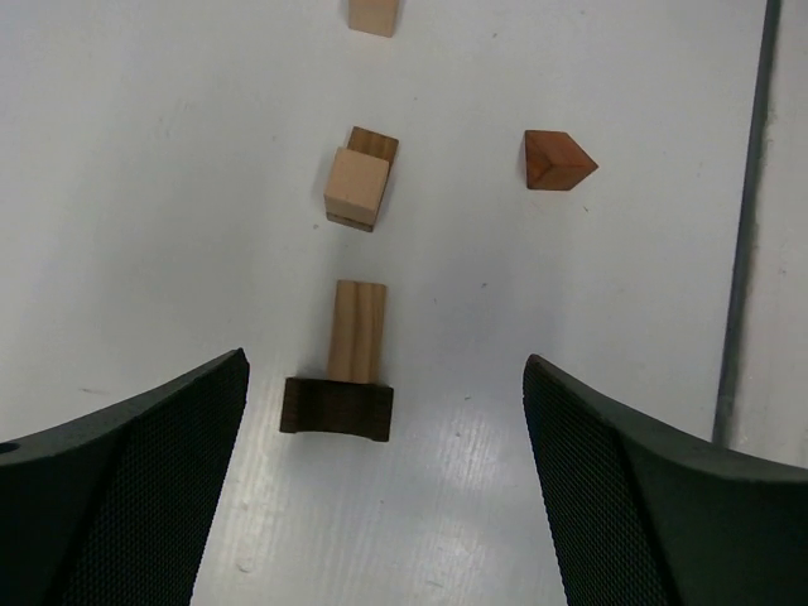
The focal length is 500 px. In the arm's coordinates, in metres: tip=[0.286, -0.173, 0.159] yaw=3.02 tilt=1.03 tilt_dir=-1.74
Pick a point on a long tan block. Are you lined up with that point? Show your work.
Long tan block: at (357, 331)
Going straight down, the gripper lands at: (373, 370)
Gap right in the picture ≈ -0.010 m
Gap up in the picture ≈ 0.023 m
Picture right, in the arm's axes = (cos(yaw), sin(yaw)) = (cos(3.02), sin(3.02)) = (-0.993, 0.121)
Picture up, in the arm's axes = (-sin(yaw), cos(yaw)) = (-0.121, -0.993)
Move = gap right × picture right + gap up × picture up = -0.010 × (-0.993, 0.121) + 0.023 × (-0.121, -0.993) = (0.007, -0.024) m
New position = tip + move = (0.286, -0.173) + (0.007, -0.024) = (0.293, -0.197) m
Distance to move = √(0.007² + (-0.024)²) = 0.025 m
Lined up (within 0.02 m)? 0.025 ≥ 0.02, so no
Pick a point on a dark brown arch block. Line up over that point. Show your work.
Dark brown arch block: at (336, 409)
Going straight down, the gripper lands at: (373, 370)
Gap right in the picture ≈ -0.021 m
Gap up in the picture ≈ -0.022 m
Picture right, in the arm's axes = (cos(yaw), sin(yaw)) = (cos(3.02), sin(3.02)) = (-0.993, 0.121)
Picture up, in the arm's axes = (-sin(yaw), cos(yaw)) = (-0.121, -0.993)
Move = gap right × picture right + gap up × picture up = -0.021 × (-0.993, 0.121) + (-0.022) × (-0.121, -0.993) = (0.024, 0.019) m
New position = tip + move = (0.286, -0.173) + (0.024, 0.019) = (0.310, -0.154) m
Distance to move = √(0.024² + 0.019²) = 0.031 m
Lined up already (within 0.02 m)? 0.031 ≥ 0.02, so no
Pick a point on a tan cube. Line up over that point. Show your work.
Tan cube: at (352, 187)
Going straight down, the gripper lands at: (373, 370)
Gap right in the picture ≈ -0.014 m
Gap up in the picture ≈ 0.099 m
Picture right, in the arm's axes = (cos(yaw), sin(yaw)) = (cos(3.02), sin(3.02)) = (-0.993, 0.121)
Picture up, in the arm's axes = (-sin(yaw), cos(yaw)) = (-0.121, -0.993)
Move = gap right × picture right + gap up × picture up = -0.014 × (-0.993, 0.121) + 0.099 × (-0.121, -0.993) = (0.002, -0.100) m
New position = tip + move = (0.286, -0.173) + (0.002, -0.100) = (0.288, -0.273) m
Distance to move = √(0.002² + (-0.100)²) = 0.100 m
Lined up already (within 0.02 m)? 0.100 ≥ 0.02, so no
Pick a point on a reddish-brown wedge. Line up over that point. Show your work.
Reddish-brown wedge: at (557, 160)
Going straight down, the gripper lands at: (373, 370)
Gap right in the picture ≈ 0.105 m
Gap up in the picture ≈ 0.125 m
Picture right, in the arm's axes = (cos(yaw), sin(yaw)) = (cos(3.02), sin(3.02)) = (-0.993, 0.121)
Picture up, in the arm's axes = (-sin(yaw), cos(yaw)) = (-0.121, -0.993)
Move = gap right × picture right + gap up × picture up = 0.105 × (-0.993, 0.121) + 0.125 × (-0.121, -0.993) = (-0.119, -0.111) m
New position = tip + move = (0.286, -0.173) + (-0.119, -0.111) = (0.167, -0.284) m
Distance to move = √((-0.119)² + (-0.111)²) = 0.163 m
Lined up already (within 0.02 m)? 0.163 ≥ 0.02, so no
